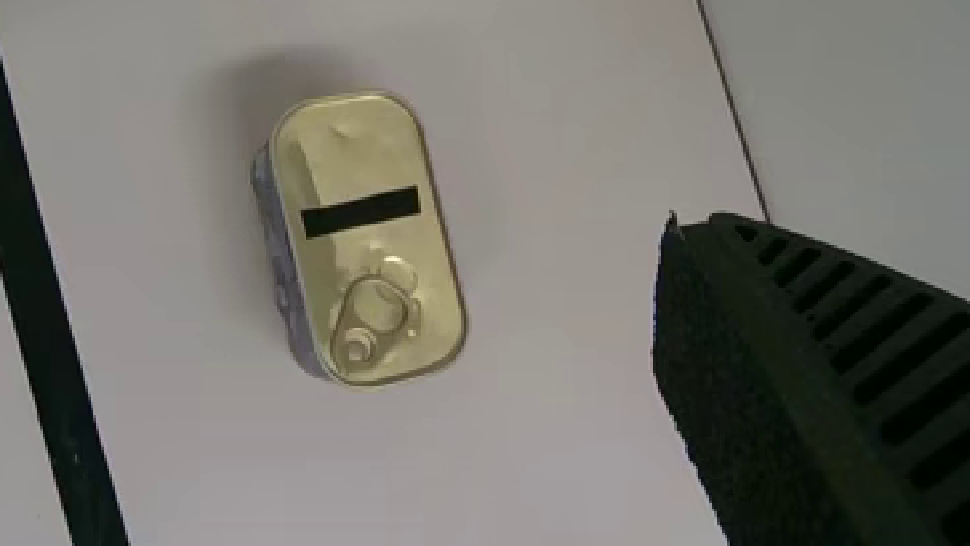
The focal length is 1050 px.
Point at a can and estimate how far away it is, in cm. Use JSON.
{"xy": [345, 182], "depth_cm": 36.3}
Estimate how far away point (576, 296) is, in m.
0.434
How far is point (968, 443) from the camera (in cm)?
7.6
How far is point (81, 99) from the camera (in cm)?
38.4
